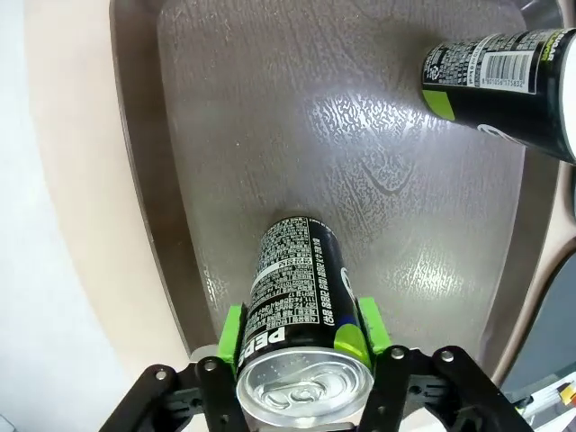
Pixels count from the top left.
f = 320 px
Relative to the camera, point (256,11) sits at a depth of 15.0 cm.
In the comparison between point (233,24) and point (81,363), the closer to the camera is point (233,24).
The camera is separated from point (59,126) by 16.9 cm.
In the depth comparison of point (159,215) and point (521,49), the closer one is point (521,49).
